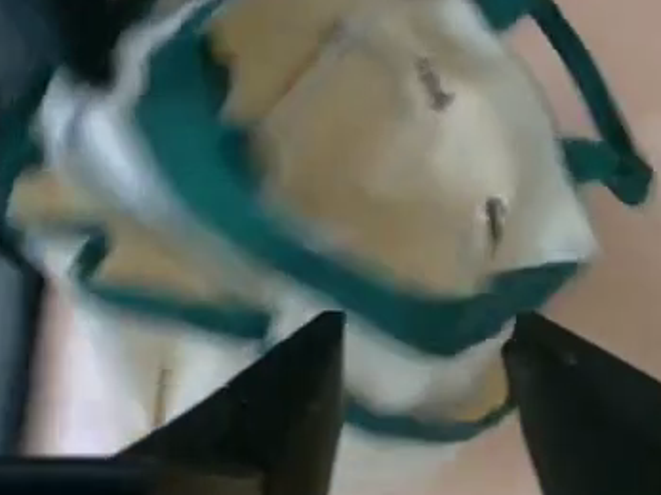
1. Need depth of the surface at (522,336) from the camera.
9.9 cm
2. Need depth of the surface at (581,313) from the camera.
27.1 cm
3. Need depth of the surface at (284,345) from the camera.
9.0 cm
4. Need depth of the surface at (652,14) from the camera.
30.2 cm
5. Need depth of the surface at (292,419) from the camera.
6.8 cm
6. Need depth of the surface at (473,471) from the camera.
27.4 cm
